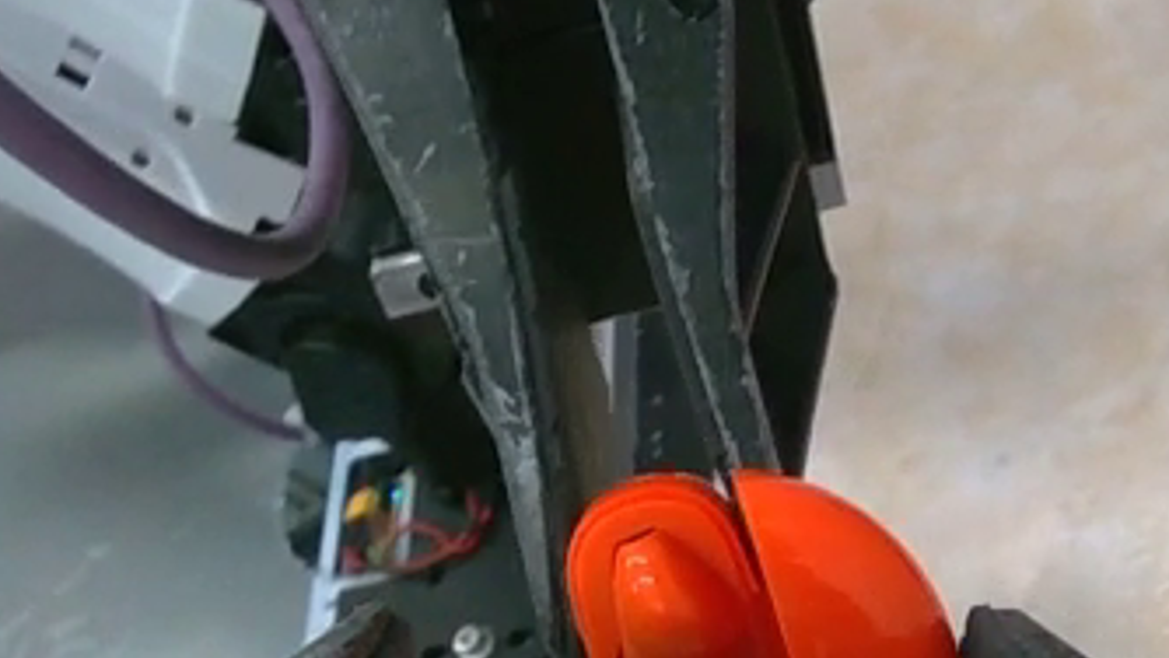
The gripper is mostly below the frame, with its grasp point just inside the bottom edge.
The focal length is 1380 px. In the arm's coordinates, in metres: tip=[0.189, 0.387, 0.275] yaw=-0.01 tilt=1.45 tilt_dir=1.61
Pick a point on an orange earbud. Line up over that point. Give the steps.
Orange earbud: at (750, 652)
Going straight down, the gripper lands at: (696, 638)
Gap right in the image: about 0.005 m
Gap up in the image: about -0.001 m
Image right, in the arm's axes = (cos(yaw), sin(yaw)) = (cos(-0.01), sin(-0.01)) = (1.000, -0.010)
Image up, in the arm's axes = (-sin(yaw), cos(yaw)) = (0.010, 1.000)
Move = gap right * image right + gap up * image up = 0.005 * (1.000, -0.010) + (-0.001) * (0.010, 1.000) = (0.005, -0.001) m
Goal = tip + move = (0.189, 0.387) + (0.005, -0.001) = (0.194, 0.386) m
Length of the move = sqrt(0.005^2 + (-0.001)^2) = 0.005 m
Lined up before moving (within 0.02 m)? 0.005 < 0.02, so yes
